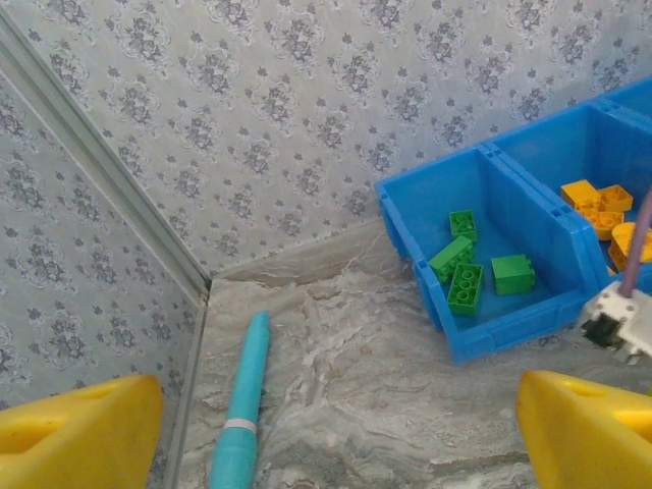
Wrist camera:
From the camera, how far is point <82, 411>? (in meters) 0.072 meters
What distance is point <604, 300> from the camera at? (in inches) 10.2 inches
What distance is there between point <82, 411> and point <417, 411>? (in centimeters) 39.3 centimeters
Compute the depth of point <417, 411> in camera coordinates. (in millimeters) 412 millimeters
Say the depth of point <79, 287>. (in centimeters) 46.8 centimeters
